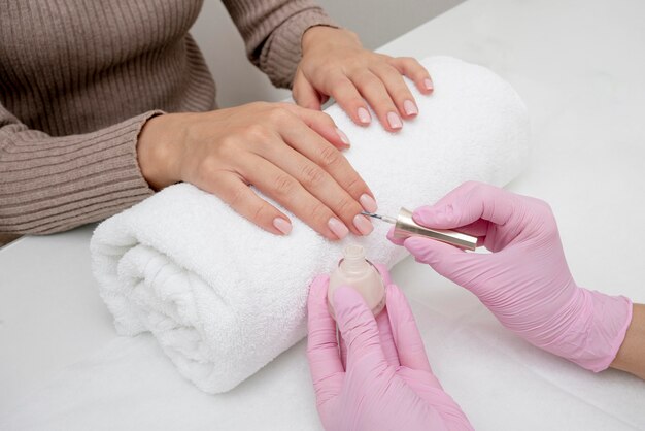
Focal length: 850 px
the depth at the pink glove cuff at 593,330?
Approximately 55.8 cm.
Depth of the nail polish bottle at 358,279 from the viewer?
Approximately 55.2 cm.
What's farther from the viewpoint: the ribbed cuff at 290,45 or the folded white towel at 265,273?
The ribbed cuff.
